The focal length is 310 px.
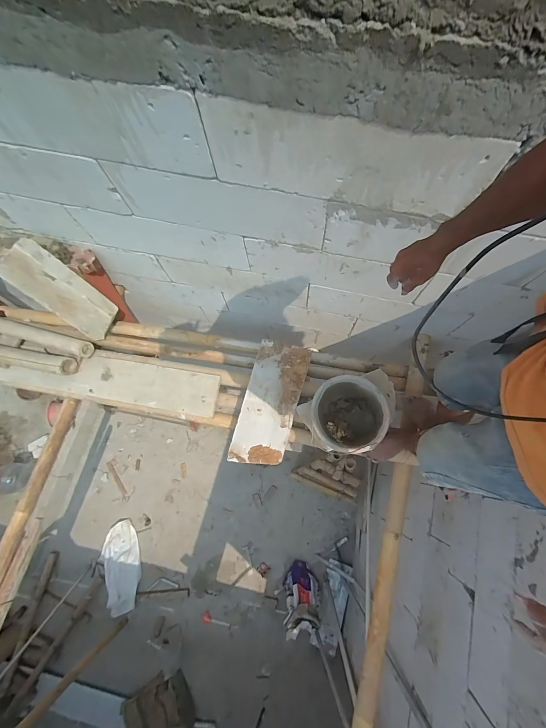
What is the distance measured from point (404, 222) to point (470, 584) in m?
1.27

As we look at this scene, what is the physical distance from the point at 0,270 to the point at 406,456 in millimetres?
1750

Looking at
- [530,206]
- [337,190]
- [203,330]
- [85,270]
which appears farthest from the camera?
[203,330]

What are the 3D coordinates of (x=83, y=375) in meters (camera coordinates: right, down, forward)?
(-0.864, 0.057, 1.480)

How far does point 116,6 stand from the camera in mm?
519

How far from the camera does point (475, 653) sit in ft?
3.21

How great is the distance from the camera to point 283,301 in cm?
137.0

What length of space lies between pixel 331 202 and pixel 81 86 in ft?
1.87

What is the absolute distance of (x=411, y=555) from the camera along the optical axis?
1620 millimetres

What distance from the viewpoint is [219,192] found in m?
0.84

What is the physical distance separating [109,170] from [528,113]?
0.95 meters

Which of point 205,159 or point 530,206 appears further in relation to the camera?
point 205,159

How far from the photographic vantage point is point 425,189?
2.244 feet

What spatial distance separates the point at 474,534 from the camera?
1139 mm

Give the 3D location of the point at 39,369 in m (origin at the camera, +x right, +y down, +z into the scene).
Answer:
(-1.046, 0.029, 1.467)

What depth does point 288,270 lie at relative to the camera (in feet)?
3.71

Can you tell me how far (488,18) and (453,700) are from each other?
1.84 metres

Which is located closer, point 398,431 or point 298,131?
point 298,131

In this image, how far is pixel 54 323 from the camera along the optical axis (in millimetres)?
1642

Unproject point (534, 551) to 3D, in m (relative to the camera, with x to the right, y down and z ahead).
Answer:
(0.750, 0.538, 0.838)

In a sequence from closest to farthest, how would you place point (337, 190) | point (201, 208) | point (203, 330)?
1. point (337, 190)
2. point (201, 208)
3. point (203, 330)

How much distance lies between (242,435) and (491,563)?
0.97m

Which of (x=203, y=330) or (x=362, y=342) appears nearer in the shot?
(x=362, y=342)
